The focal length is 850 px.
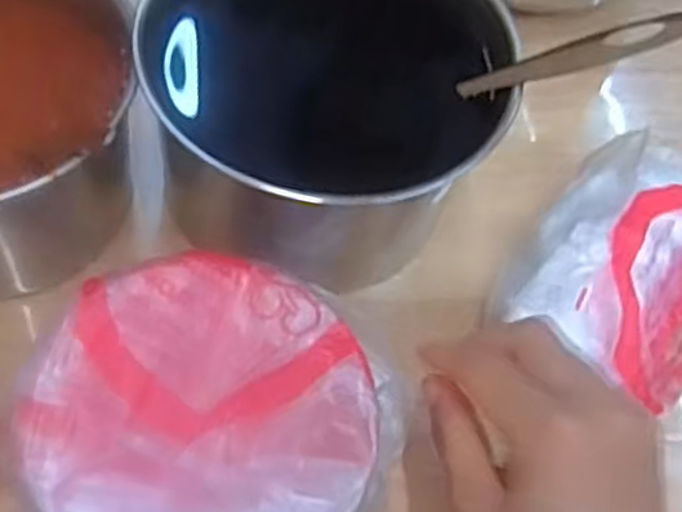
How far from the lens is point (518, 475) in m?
0.304

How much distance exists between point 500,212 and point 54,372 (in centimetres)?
26.9

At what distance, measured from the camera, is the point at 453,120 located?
40.6 centimetres

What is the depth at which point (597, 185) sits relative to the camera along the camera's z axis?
46.4 cm

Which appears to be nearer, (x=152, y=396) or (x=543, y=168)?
(x=152, y=396)

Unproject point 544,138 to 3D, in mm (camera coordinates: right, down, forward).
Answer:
(119, -69, 513)

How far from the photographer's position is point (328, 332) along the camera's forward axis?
0.348 meters

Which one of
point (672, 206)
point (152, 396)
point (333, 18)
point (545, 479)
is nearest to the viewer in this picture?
point (545, 479)

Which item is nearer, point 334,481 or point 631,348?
point 334,481

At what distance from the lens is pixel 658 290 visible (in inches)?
16.66

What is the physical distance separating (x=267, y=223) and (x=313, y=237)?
24mm

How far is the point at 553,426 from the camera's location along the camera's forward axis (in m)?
0.296

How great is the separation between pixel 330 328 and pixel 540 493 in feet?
0.338

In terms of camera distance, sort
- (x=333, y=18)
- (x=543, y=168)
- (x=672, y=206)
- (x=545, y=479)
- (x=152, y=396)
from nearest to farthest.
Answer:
(x=545, y=479) < (x=152, y=396) < (x=333, y=18) < (x=672, y=206) < (x=543, y=168)

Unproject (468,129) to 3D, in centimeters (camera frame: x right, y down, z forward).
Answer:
(5.9, -5.9, 40.6)

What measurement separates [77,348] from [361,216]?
0.513ft

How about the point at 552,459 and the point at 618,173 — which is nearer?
the point at 552,459

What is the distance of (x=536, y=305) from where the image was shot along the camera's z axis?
1.320 feet

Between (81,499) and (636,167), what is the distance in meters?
0.324

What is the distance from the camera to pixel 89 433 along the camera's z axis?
12.31 inches

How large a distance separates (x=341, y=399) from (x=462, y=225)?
0.178m

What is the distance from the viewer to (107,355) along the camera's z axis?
32.7cm

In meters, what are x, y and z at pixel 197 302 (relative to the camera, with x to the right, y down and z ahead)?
(-0.060, 0.019, 0.348)
